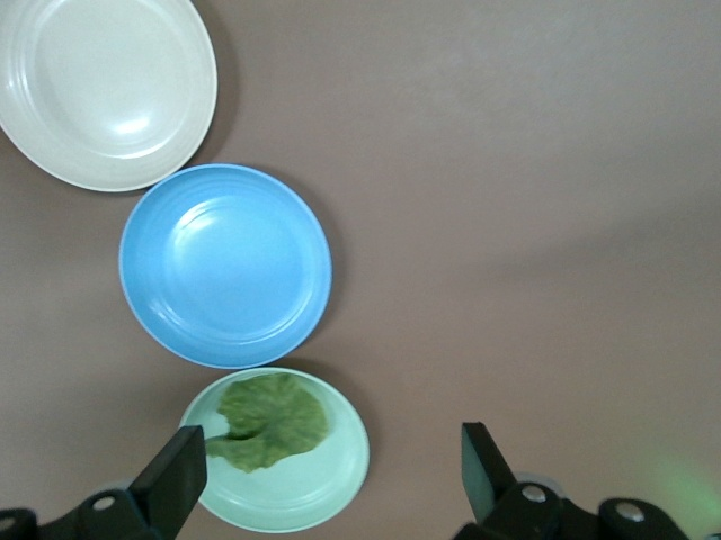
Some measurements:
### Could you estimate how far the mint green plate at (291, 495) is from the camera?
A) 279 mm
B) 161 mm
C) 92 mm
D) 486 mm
D)

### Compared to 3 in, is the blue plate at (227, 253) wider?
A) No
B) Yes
B)

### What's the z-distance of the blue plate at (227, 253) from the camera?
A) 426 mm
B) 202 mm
A)

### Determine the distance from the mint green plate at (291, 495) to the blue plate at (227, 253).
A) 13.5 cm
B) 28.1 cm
B)

